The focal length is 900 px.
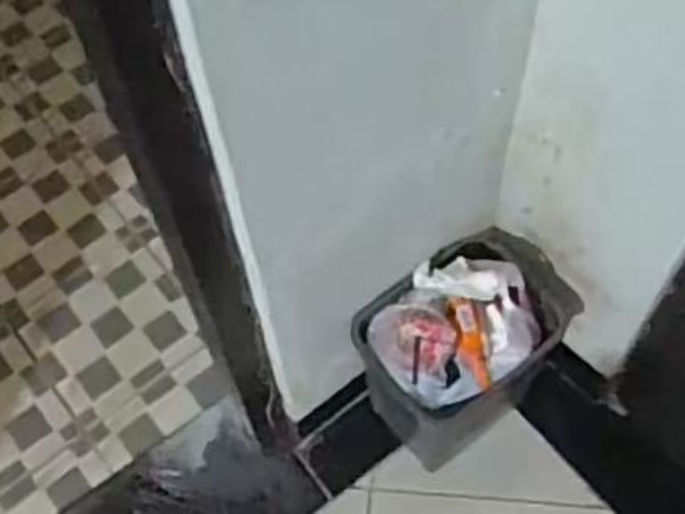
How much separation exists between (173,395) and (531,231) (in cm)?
60.4

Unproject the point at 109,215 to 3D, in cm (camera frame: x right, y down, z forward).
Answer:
(-39.9, -7.0, 155.4)

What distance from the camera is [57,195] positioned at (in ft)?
5.232

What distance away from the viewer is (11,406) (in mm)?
1403

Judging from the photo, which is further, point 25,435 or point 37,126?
point 37,126

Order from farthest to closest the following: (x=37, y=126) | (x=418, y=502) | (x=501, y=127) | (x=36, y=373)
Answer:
1. (x=37, y=126)
2. (x=36, y=373)
3. (x=418, y=502)
4. (x=501, y=127)

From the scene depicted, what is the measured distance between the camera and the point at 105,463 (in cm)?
134.3

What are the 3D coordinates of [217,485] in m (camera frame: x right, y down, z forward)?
(-0.180, 0.329, 1.303)

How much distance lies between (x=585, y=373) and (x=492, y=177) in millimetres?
382

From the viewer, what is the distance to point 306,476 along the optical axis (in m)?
1.299

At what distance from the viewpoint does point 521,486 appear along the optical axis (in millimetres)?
1272

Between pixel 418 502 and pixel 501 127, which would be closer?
pixel 501 127

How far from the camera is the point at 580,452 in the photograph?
1.334 meters

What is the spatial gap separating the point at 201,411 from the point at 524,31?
0.768 m

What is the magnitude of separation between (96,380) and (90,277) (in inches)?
7.26

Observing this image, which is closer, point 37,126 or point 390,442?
point 390,442

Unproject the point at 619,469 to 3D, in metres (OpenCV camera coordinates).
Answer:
(0.408, 0.313, 1.308)

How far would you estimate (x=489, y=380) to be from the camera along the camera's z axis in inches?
42.70

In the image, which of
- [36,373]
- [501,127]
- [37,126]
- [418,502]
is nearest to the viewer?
[501,127]

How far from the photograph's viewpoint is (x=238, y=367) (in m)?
1.049

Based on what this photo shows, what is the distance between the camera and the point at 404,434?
129.5cm

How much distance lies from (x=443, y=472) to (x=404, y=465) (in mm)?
56

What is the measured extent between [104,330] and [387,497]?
0.528 metres
